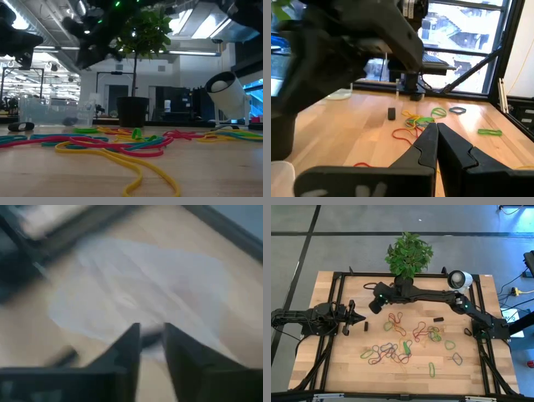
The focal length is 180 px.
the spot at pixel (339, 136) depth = 17.0 in
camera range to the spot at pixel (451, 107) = 26.0 in
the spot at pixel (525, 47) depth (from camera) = 109.3 in
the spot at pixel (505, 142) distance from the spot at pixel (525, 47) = 120.8 in
